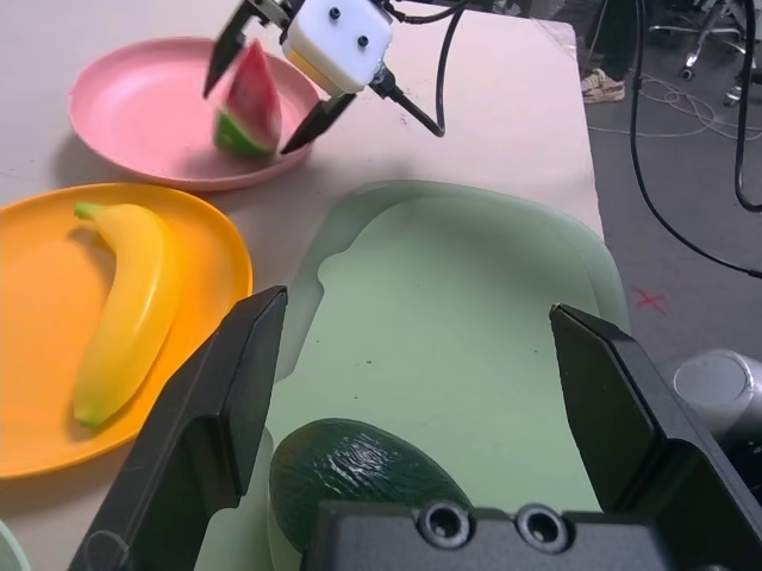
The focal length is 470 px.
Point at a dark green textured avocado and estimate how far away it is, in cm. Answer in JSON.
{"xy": [335, 458], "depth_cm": 17.5}
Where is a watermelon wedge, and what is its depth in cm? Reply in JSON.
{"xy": [247, 130], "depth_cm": 36.9}
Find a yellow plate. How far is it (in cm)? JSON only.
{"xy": [56, 264], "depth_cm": 30.9}
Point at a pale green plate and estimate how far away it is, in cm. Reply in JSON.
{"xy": [419, 338], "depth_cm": 29.3}
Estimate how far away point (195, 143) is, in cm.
39.6
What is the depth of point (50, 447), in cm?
22.6
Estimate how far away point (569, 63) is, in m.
0.567
